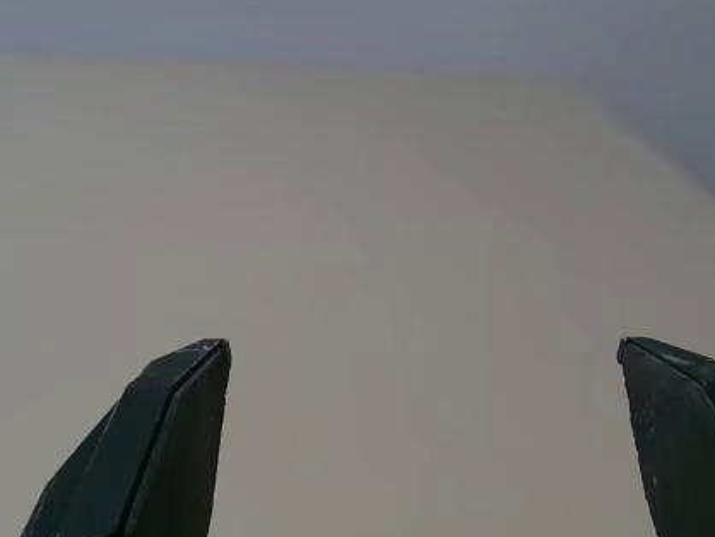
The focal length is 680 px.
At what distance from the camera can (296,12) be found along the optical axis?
757mm

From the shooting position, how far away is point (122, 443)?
8.6 centimetres

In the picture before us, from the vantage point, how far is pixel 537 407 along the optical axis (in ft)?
0.94

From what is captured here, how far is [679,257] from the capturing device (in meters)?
0.43

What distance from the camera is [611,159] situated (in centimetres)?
61.7

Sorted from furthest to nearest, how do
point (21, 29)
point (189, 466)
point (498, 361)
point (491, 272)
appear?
point (21, 29)
point (491, 272)
point (498, 361)
point (189, 466)

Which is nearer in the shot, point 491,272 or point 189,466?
point 189,466

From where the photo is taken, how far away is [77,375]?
0.30 meters

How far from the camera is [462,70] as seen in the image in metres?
0.80

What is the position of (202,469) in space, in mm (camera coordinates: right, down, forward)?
(-24, 31, 103)

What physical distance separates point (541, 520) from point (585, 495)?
23 mm

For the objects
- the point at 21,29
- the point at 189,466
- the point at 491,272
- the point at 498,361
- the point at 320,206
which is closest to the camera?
the point at 189,466

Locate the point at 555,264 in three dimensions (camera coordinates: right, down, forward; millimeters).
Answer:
(124, -2, 420)

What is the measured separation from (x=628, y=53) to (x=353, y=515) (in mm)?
727

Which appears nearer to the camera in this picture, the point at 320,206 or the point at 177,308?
the point at 177,308

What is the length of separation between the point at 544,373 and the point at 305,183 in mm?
289

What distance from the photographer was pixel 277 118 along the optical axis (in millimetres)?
681

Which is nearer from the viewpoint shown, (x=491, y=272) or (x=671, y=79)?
(x=491, y=272)

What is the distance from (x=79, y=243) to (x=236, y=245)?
10.0 centimetres

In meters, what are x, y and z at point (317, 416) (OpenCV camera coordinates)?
(-0.017, 0.062, 0.280)

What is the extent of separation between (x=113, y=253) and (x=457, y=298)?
0.700ft

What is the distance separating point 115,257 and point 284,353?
0.15 metres

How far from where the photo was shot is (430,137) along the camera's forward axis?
0.65 m
